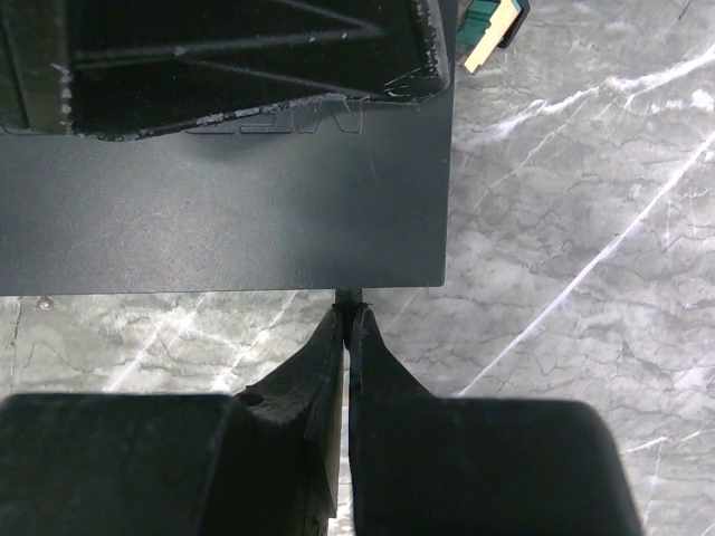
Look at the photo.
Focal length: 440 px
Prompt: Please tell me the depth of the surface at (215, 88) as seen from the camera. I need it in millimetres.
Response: 77 millimetres

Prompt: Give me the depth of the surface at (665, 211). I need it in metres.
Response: 0.153 metres

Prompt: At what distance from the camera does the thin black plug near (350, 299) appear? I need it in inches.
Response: 5.6 inches

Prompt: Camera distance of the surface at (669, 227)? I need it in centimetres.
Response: 15.5 centimetres

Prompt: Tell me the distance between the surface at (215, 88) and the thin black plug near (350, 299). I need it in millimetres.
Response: 81 millimetres

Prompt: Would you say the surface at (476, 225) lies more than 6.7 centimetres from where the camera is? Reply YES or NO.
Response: YES

